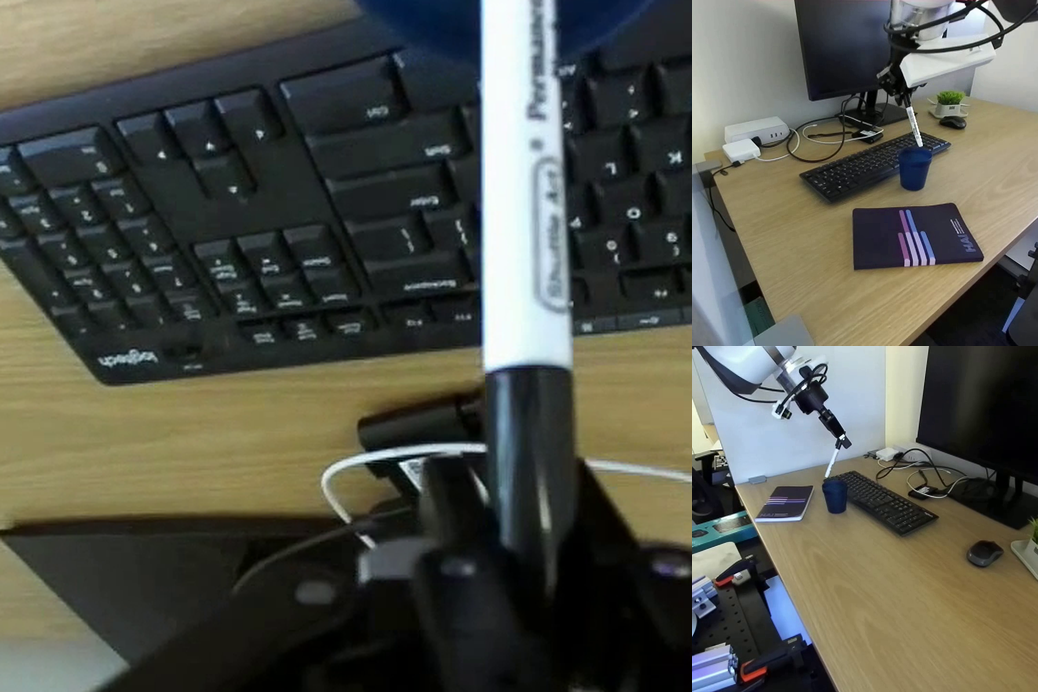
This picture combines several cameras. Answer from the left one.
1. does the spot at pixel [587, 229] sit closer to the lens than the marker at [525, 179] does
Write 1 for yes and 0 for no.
0
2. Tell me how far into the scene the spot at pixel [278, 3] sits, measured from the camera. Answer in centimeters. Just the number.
33.4
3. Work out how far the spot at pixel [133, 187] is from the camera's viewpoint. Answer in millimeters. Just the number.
376
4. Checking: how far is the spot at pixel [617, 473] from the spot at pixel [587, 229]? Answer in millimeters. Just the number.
181
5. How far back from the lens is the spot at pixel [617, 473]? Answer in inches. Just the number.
19.5
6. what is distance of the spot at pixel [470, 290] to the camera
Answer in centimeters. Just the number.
38.9
